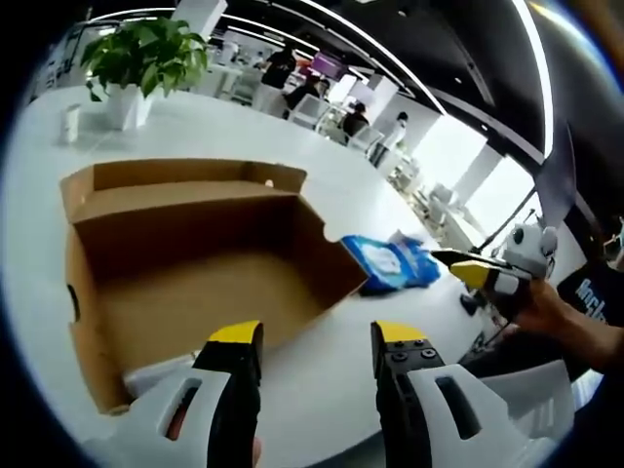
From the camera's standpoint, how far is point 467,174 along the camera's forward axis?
3.97 meters

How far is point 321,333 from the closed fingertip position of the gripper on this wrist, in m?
0.15

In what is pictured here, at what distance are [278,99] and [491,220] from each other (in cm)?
479.5

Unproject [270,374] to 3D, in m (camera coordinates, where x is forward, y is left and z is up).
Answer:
(0.179, 0.052, -0.153)

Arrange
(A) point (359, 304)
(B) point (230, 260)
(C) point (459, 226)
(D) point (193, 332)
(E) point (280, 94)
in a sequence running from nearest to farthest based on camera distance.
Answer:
(D) point (193, 332) < (B) point (230, 260) < (A) point (359, 304) < (C) point (459, 226) < (E) point (280, 94)

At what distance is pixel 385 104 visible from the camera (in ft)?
17.29

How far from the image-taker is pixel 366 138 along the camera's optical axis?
2.92m

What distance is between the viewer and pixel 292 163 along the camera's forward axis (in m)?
0.58

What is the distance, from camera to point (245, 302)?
22.5 cm

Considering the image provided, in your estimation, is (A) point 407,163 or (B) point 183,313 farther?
(A) point 407,163

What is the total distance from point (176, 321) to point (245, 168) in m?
0.29

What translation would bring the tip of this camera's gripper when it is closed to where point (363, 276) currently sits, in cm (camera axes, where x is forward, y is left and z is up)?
(11.6, -5.5, -0.2)

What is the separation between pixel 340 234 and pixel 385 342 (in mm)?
368

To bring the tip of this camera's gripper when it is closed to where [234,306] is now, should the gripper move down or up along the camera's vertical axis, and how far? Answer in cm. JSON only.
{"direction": "down", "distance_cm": 3.5}

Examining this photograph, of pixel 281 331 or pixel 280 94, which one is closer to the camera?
pixel 281 331

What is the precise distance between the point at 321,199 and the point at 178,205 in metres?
0.38

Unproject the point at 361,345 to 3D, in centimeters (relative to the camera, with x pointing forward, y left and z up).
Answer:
(26.4, -6.1, -16.4)

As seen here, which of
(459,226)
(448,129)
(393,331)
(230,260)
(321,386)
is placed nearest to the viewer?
(393,331)

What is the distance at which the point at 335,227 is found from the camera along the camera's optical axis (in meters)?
0.46

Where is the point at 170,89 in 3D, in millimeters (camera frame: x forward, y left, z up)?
(304, 358, 344)

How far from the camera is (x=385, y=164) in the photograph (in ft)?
13.20

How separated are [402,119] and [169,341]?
4.01 m

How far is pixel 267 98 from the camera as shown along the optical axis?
2.25m

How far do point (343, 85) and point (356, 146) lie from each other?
3.30 meters

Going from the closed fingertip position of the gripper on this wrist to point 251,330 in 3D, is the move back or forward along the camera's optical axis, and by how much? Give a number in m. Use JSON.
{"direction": "back", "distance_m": 0.030}

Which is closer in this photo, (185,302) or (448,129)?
(185,302)

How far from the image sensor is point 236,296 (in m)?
0.22
